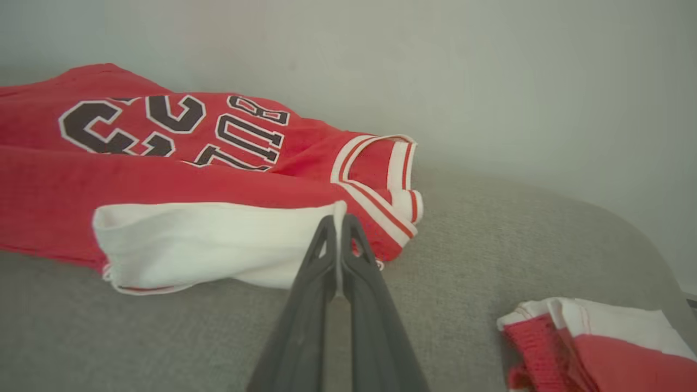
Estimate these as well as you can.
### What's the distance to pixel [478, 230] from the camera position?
Its depth is about 23.1 centimetres.

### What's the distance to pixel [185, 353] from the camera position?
Its depth is about 14.6 centimetres.

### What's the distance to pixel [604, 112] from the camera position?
Its depth is about 31.3 centimetres.

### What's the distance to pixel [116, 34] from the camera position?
Its depth is about 36.7 centimetres.

